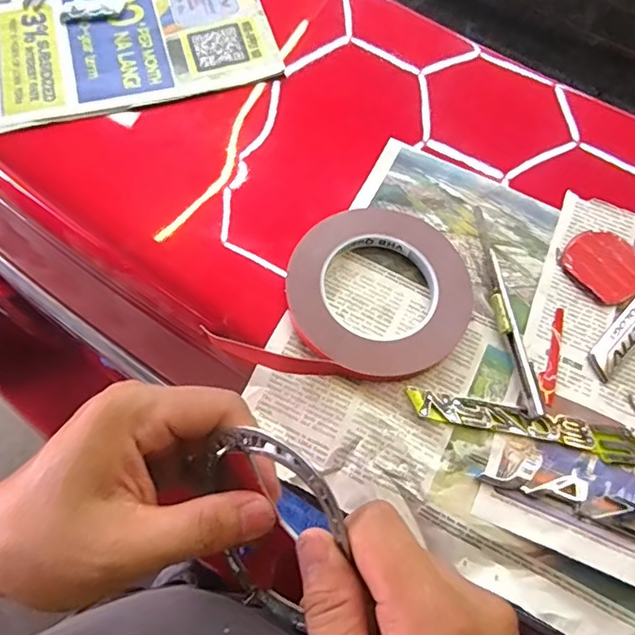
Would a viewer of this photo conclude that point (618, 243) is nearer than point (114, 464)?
No

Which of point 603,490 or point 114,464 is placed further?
point 603,490

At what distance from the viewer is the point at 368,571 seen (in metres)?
0.195

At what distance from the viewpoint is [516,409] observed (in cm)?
33.8

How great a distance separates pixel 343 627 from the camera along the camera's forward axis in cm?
19.6

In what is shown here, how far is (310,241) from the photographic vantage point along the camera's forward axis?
367mm

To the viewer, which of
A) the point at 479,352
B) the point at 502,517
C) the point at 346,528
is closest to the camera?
the point at 346,528

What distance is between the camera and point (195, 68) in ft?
1.485

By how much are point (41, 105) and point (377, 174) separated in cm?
27.1

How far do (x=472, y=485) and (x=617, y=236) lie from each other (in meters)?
0.221

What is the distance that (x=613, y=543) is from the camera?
31.0 centimetres

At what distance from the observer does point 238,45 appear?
46.2cm

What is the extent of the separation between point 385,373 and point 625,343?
0.571ft

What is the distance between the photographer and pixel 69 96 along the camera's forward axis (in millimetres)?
431

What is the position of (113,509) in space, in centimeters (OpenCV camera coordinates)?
(-8.1, 7.6, 21.7)

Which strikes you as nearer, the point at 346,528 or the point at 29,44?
the point at 346,528

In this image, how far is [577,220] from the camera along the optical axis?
0.399 metres

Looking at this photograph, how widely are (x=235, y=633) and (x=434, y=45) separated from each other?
1.664 feet

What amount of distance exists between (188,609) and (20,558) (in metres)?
0.189

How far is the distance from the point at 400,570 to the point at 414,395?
15.7 centimetres

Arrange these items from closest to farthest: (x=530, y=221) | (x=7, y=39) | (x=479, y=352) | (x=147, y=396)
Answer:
(x=147, y=396) < (x=479, y=352) < (x=530, y=221) < (x=7, y=39)

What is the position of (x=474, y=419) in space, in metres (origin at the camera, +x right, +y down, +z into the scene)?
(0.100, 0.065, 0.334)

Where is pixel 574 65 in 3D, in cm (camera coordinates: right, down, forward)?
(23.0, -22.5, 46.1)
